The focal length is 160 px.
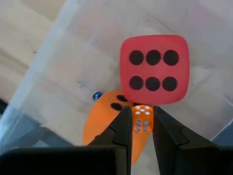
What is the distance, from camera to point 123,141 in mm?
62

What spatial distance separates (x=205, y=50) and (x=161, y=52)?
0.363 feet

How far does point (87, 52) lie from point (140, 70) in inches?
5.12

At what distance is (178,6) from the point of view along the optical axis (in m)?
0.230

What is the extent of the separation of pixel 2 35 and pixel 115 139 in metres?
0.339

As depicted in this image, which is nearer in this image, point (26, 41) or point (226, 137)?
point (226, 137)

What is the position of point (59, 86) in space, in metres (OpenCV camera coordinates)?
(-0.105, -0.002, 0.299)

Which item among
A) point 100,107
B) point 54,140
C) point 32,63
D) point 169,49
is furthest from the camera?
point 54,140

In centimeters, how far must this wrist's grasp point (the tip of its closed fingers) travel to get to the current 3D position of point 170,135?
4.2

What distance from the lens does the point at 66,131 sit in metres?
0.315

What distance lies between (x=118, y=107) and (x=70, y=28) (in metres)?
0.167

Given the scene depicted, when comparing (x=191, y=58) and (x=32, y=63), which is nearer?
(x=191, y=58)

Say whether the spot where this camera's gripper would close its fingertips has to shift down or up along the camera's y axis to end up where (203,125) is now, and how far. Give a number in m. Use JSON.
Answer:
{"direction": "down", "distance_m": 0.046}

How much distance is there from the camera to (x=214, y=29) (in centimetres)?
22.5

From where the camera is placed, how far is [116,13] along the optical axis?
25.2cm

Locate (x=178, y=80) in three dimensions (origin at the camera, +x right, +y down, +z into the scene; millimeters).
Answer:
(69, -8, 172)

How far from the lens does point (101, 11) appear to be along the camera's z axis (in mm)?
257

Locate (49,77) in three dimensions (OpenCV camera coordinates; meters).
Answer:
(-0.123, -0.018, 0.299)

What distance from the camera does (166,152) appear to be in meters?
0.072

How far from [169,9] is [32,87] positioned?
0.912ft

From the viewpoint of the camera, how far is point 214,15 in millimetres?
222

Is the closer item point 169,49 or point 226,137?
point 169,49

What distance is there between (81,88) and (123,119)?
217mm

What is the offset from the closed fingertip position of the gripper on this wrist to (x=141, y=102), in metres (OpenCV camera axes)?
(0.011, -0.001, 0.078)

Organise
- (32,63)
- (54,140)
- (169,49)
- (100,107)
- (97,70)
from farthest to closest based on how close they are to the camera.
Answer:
(54,140) > (32,63) > (97,70) > (100,107) > (169,49)

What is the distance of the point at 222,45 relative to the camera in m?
0.227

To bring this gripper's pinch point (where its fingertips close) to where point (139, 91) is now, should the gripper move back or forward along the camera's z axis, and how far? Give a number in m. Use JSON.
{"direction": "forward", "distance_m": 0.075}
